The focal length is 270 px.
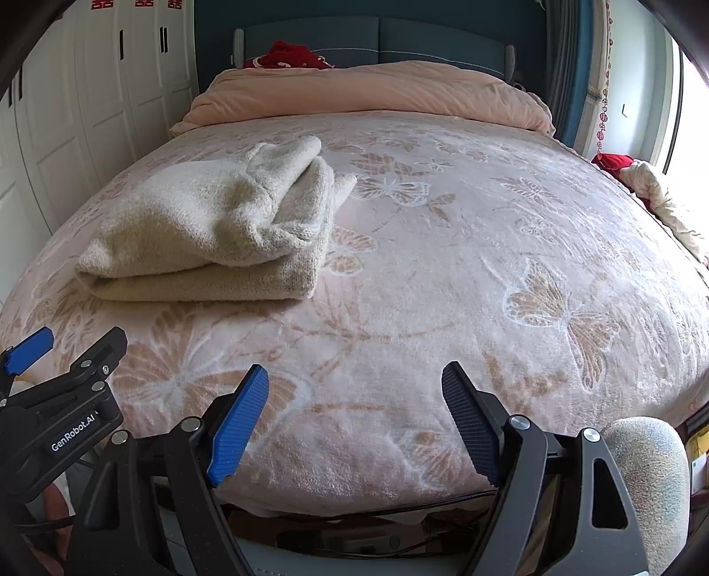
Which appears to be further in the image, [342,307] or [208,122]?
[208,122]

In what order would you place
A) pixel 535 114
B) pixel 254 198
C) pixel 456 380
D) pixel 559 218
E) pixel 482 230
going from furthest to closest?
1. pixel 535 114
2. pixel 559 218
3. pixel 482 230
4. pixel 254 198
5. pixel 456 380

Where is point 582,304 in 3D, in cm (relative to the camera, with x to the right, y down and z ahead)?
(22.4, 0.6, 20.2)

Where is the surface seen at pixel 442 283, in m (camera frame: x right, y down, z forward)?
(0.073, -0.013, 0.223)

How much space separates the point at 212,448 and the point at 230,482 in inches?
3.41

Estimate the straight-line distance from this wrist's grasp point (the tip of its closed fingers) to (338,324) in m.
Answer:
0.061

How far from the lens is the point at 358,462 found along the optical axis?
0.424 feet

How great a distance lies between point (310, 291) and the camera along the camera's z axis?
19.4 cm

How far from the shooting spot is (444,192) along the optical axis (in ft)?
1.128

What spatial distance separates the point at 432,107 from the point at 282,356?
1124 millimetres

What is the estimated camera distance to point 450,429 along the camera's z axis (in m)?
0.139

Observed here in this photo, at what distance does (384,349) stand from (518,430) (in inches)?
4.54

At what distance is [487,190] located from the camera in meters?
0.363

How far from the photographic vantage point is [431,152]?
1.563 ft

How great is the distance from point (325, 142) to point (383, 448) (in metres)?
0.558

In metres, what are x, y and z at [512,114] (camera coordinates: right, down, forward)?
(0.766, -0.896, 0.944)

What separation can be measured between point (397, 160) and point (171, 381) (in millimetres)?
452

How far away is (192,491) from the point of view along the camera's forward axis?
1.65 inches

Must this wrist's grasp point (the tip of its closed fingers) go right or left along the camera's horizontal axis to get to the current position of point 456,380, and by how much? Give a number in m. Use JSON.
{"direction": "right", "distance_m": 0.037}

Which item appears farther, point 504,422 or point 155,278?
point 155,278

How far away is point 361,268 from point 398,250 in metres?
0.044

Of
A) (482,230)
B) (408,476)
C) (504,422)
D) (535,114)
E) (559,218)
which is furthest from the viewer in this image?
(535,114)

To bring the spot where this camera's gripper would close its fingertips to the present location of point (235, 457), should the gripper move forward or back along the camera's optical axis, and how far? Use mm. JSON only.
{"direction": "back", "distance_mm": 58}

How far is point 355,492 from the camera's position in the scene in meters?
0.116

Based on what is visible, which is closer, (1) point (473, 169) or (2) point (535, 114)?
(1) point (473, 169)

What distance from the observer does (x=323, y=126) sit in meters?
0.632

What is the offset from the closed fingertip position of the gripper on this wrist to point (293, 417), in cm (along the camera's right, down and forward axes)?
(-3.6, 3.1, 1.2)
